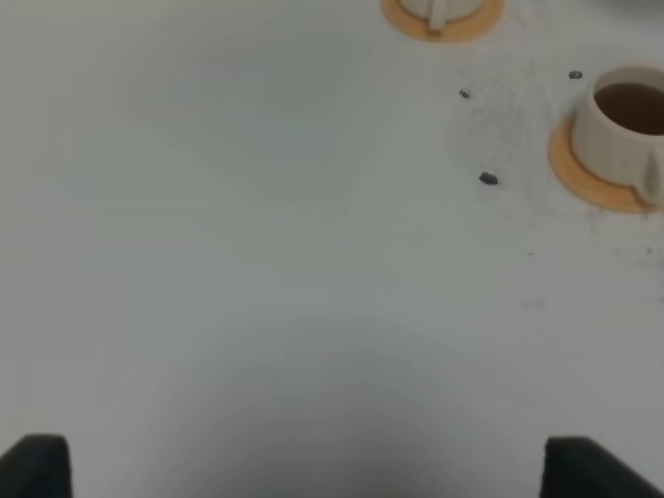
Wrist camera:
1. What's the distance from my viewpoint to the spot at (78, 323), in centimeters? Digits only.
39.4
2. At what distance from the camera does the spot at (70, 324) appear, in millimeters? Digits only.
394
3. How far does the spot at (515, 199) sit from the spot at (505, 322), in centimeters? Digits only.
7.2
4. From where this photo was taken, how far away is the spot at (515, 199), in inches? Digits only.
17.5
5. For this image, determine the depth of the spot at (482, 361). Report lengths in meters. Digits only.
0.391
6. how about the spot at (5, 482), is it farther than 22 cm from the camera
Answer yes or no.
no
